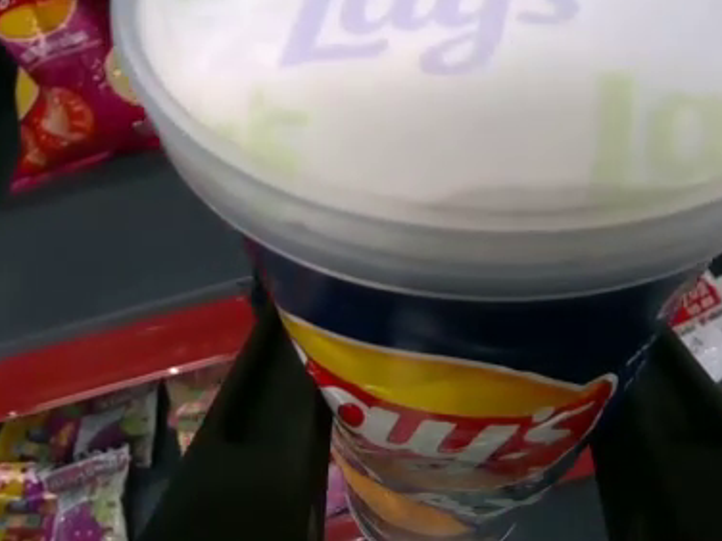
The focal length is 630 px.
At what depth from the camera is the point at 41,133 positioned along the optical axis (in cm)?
48.1

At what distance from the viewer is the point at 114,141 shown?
495mm

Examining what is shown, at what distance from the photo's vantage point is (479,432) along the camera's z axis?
0.071 metres

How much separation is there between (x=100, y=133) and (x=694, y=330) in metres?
0.666

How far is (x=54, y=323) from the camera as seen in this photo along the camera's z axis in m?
0.401

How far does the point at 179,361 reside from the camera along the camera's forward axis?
0.398 m

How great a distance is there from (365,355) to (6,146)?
575 mm

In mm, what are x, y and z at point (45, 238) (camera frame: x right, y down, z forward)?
(-226, -22, 464)

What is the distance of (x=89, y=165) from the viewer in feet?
1.692

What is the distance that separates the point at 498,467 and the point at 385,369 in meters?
0.027

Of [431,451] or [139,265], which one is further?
[139,265]

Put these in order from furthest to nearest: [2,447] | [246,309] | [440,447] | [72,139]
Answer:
1. [2,447]
2. [72,139]
3. [246,309]
4. [440,447]

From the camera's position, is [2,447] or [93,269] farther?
[2,447]

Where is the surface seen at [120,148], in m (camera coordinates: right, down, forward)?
(-0.188, -0.095, 0.502)

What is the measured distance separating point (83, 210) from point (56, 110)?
7.4 centimetres

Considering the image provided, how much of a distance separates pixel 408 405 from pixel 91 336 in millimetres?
363

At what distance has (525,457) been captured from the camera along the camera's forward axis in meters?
0.079

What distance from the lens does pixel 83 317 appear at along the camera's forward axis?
0.399 m

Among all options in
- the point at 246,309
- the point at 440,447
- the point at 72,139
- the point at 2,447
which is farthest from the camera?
the point at 2,447

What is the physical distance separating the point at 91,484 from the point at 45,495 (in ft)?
0.250

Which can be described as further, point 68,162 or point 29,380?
point 68,162

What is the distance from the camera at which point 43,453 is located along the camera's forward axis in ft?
2.696

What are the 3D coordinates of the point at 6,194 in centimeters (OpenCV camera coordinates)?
(-27.8, -5.9, 51.1)
